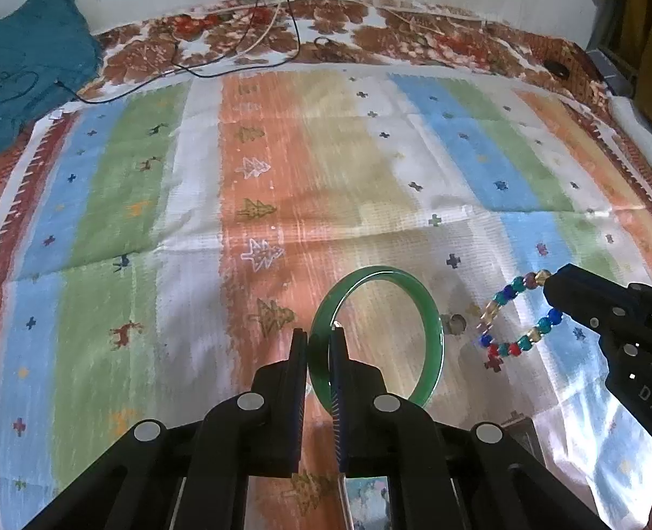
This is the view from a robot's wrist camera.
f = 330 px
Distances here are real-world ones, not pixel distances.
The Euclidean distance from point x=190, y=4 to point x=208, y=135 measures 24.3 in.
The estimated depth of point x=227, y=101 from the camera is 18.3 in.
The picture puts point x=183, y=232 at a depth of 12.7 in.
